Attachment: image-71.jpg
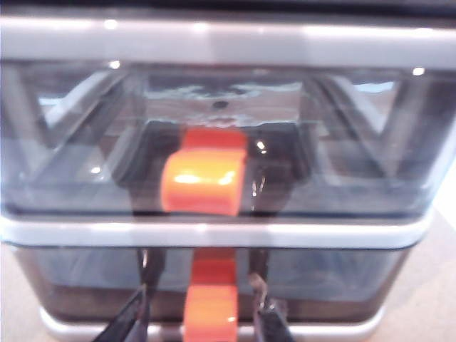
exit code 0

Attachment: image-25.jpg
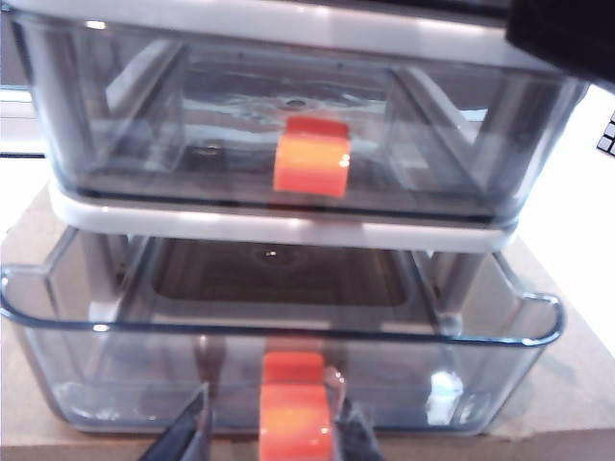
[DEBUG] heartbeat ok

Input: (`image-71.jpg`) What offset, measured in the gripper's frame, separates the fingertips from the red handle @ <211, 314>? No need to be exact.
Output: Right by 3 millimeters, down by 2 millimeters and back by 3 millimeters.
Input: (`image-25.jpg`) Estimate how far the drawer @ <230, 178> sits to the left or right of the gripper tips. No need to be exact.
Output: Left by 11 millimeters.
